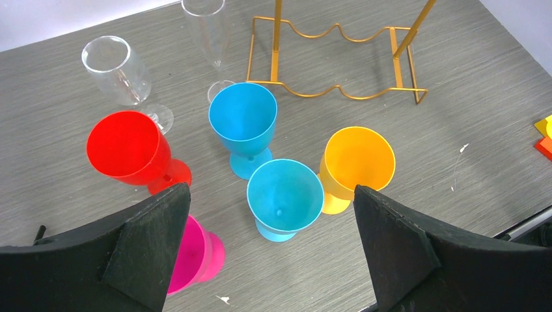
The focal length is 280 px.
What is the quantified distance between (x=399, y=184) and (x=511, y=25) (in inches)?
19.62

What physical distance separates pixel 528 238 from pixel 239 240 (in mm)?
478

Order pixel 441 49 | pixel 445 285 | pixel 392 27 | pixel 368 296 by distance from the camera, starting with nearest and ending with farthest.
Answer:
pixel 445 285 < pixel 368 296 < pixel 392 27 < pixel 441 49

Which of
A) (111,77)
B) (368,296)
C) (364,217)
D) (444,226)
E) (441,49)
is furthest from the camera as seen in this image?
(441,49)

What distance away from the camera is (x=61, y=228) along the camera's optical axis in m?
0.441

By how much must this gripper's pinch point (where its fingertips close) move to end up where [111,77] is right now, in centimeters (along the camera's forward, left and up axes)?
(20.2, 20.4, 11.8)

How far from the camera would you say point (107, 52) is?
1.217 feet

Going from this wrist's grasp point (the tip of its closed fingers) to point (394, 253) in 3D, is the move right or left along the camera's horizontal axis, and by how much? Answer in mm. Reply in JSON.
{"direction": "right", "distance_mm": 46}

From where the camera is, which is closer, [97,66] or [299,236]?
[97,66]

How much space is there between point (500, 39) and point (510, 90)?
139 millimetres

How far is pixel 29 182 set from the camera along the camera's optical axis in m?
0.465

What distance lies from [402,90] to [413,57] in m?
0.139

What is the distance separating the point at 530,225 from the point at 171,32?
0.766 metres

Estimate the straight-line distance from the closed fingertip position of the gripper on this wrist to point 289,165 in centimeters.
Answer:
18.6

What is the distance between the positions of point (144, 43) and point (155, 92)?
12.7 cm

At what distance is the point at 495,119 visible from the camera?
549 millimetres

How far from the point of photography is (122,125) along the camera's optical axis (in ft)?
1.154

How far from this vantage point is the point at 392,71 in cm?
58.0

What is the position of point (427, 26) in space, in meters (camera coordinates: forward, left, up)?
(0.632, -0.345, 0.294)

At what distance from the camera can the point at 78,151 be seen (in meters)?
0.488

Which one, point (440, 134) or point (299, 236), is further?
point (440, 134)

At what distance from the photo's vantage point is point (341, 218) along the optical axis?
465 mm

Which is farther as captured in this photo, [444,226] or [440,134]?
[440,134]

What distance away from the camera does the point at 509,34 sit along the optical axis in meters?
0.636

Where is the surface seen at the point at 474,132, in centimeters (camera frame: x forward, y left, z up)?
(53.6, -38.2, 4.7)

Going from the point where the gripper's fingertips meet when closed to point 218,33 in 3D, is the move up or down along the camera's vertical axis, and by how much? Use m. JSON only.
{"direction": "up", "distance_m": 0.182}

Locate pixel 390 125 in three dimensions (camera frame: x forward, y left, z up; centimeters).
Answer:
(53.4, -21.9, 5.9)
